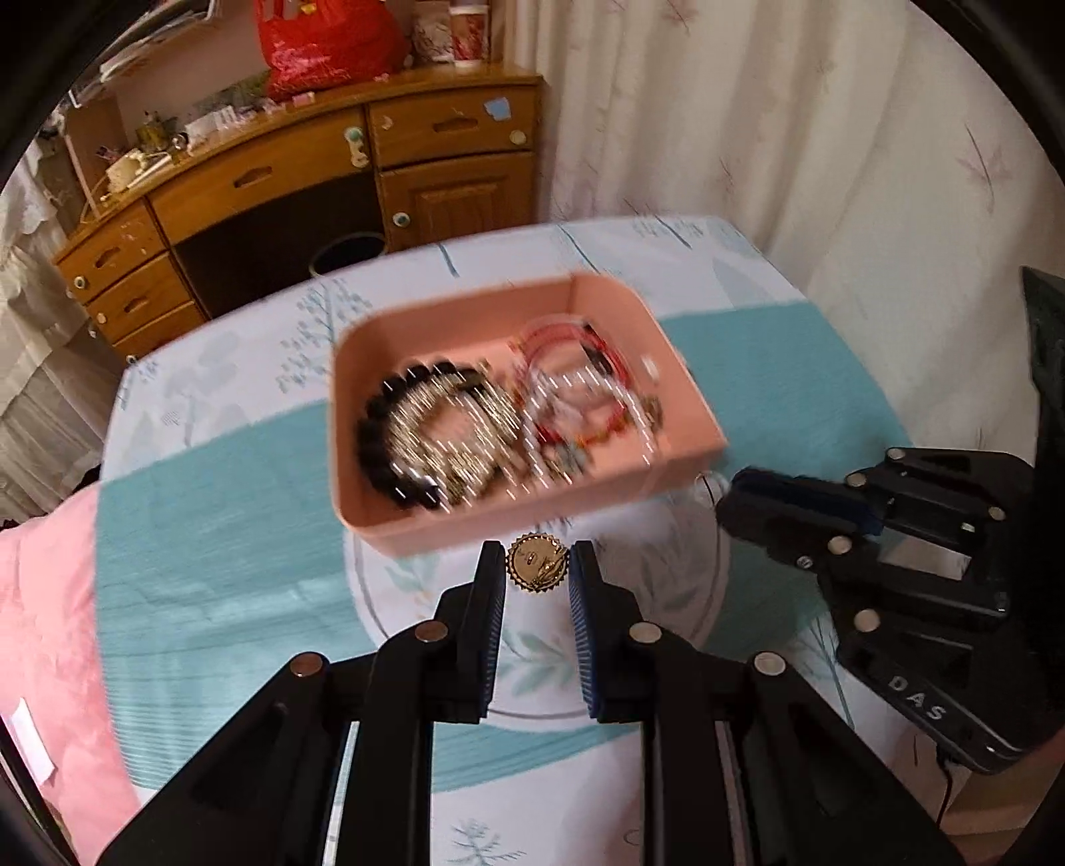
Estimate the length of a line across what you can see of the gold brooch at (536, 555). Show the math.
Real size ≈ 1.8 cm
Endpoints: (534, 591), (538, 533)
Apparent size = √((538 − 534)² + (591 − 533)²) = 58 px
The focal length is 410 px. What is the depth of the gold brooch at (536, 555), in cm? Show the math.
Depth = focal length × real size ÷ apparent size = 410 × 1.8 ÷ 58 = 12.7 cm
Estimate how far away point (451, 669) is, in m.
0.075
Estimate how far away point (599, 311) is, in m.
0.245
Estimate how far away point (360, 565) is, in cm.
18.9
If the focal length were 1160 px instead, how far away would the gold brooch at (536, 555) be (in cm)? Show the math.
Depth = focal length × real size ÷ apparent size = 1160 × 1.8 ÷ 58 = 36.0 cm
